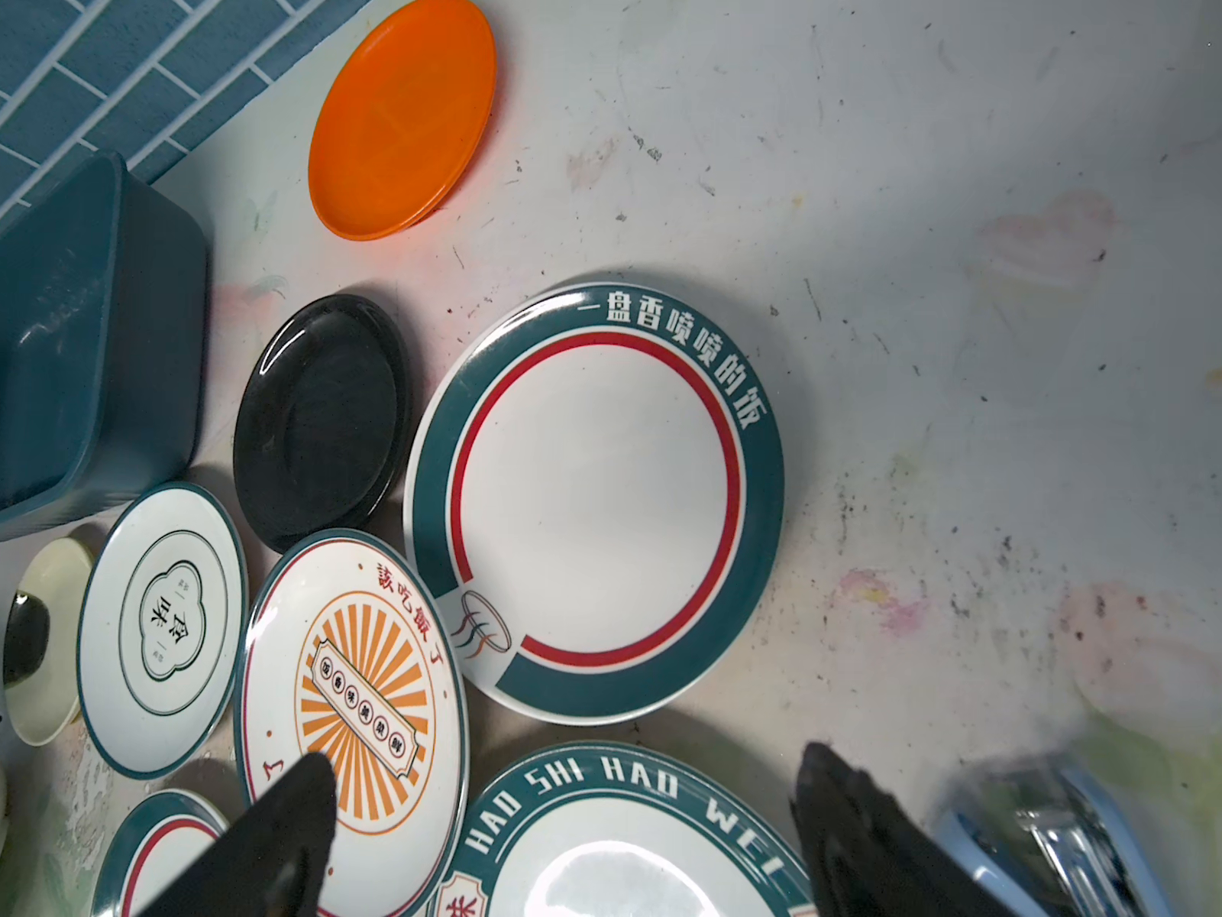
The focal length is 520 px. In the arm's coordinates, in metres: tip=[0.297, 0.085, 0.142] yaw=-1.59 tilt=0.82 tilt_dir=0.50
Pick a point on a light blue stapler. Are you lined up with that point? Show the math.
Light blue stapler: pixel (1050, 834)
Spot straight below the gripper: (693, 689)
Offset right in the picture ≈ 0.098 m
Offset up in the picture ≈ -0.030 m
Picture right, in the arm's axes = (cos(yaw), sin(yaw)) = (cos(-1.59), sin(-1.59)) = (-0.019, -1.000)
Picture up, in the arm's axes = (-sin(yaw), cos(yaw)) = (1.000, -0.019)
Move = offset right × picture right + offset up × picture up = 0.098 × (-0.019, -1.000) + (-0.030) × (1.000, -0.019) = (-0.032, -0.097) m
New position = tip + move = (0.297, 0.085) + (-0.032, -0.097) = (0.265, -0.012) m
Length of the move = √((-0.032)² + (-0.097)²) = 0.102 m
Lined up (within 0.02 m)? 0.102 ≥ 0.02, so no
